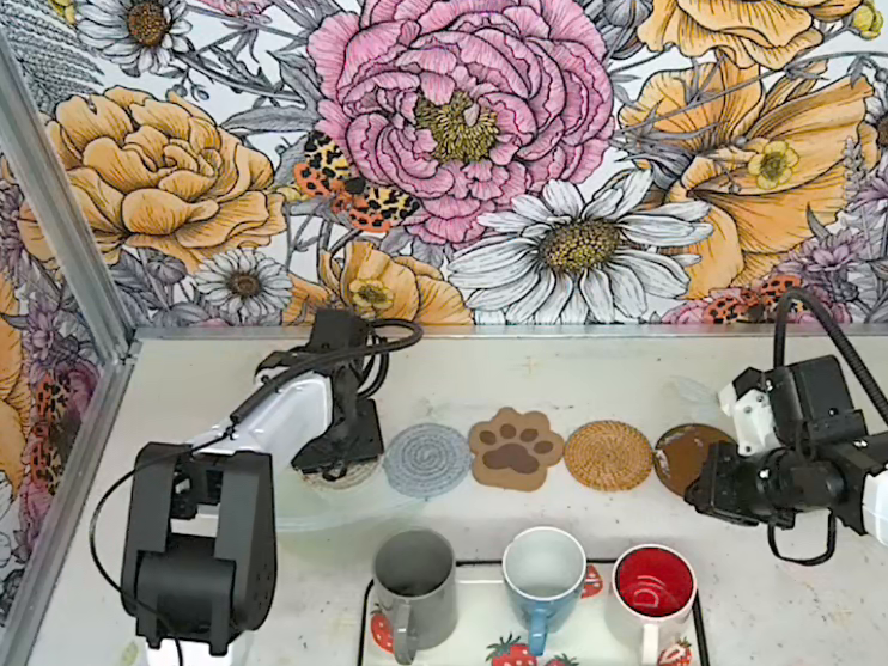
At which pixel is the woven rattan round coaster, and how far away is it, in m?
(612, 457), 1.111 m
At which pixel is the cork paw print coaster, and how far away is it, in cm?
(508, 450), 111.7 cm
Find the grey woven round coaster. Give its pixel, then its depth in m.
(423, 460), 1.100 m
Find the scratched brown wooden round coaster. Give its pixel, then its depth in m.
(681, 450), 1.120 m
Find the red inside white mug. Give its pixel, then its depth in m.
(657, 586), 0.958 m
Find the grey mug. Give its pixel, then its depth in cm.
(414, 569), 88.6 cm
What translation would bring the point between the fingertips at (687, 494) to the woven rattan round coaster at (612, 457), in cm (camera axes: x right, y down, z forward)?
-5.8, -3.0, 18.0
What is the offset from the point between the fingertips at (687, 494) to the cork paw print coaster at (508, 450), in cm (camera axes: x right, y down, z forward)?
-18.5, -3.8, 18.6
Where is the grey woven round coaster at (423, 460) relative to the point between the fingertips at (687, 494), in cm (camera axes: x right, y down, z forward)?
-28.8, -2.6, 16.9
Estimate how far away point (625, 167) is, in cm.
109.7
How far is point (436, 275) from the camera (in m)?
1.22
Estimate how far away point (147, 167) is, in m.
1.10
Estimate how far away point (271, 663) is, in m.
0.94
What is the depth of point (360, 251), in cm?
119.1
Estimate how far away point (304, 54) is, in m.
0.98
